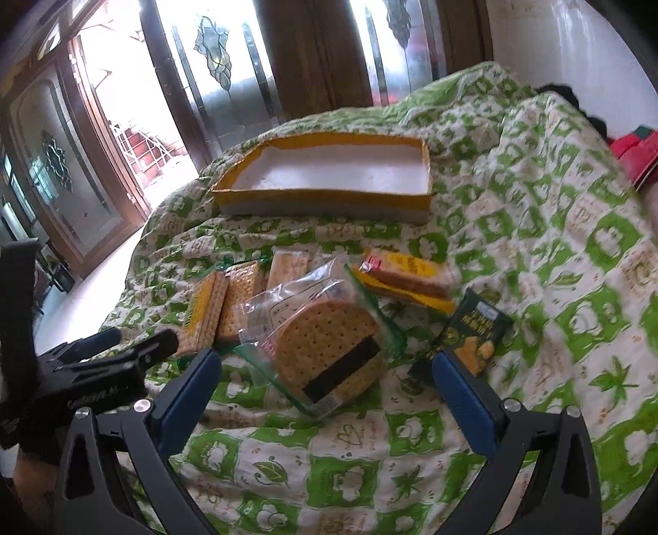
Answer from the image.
If I drew a straight line from the spot at (445, 463) to the spot at (436, 324), how long would it be?
[a] 4.4 in [b] 2.4 in [c] 8.1 in [d] 1.3 in
a
The spot at (436, 324) or the spot at (469, 252), which one's closer?
[a] the spot at (469, 252) [b] the spot at (436, 324)
b
Going by depth from the camera, is the spot at (274, 77) the nearer one relative to the spot at (387, 443)?
[a] Yes [b] No
b
